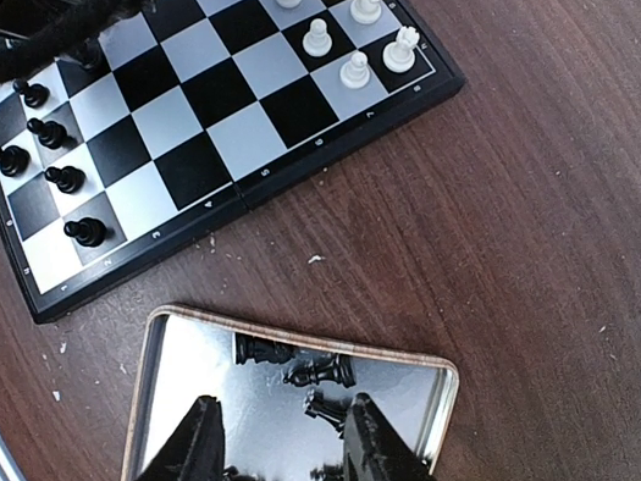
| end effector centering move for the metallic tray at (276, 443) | left 0 cm, down 12 cm |
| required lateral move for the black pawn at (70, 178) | left |
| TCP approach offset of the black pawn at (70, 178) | 13 cm |
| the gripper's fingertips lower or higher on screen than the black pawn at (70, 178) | lower |
